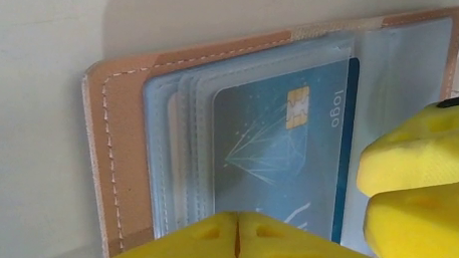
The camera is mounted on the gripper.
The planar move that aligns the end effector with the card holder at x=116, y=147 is three centimetres left and two centimetres up.
